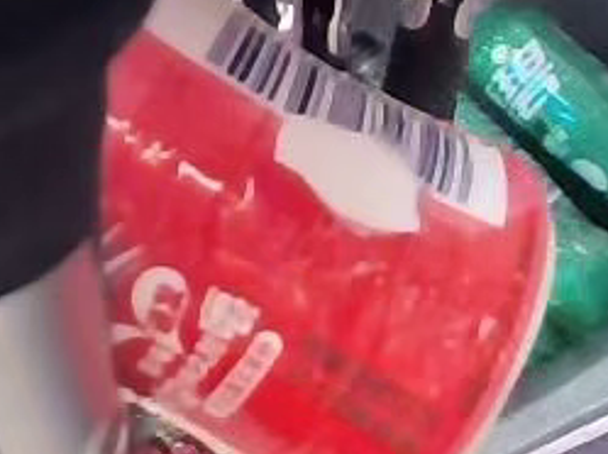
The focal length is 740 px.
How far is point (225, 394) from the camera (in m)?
0.089
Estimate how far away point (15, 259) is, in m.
0.065
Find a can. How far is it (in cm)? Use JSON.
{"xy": [308, 299], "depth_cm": 8.6}
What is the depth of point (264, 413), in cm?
8.9
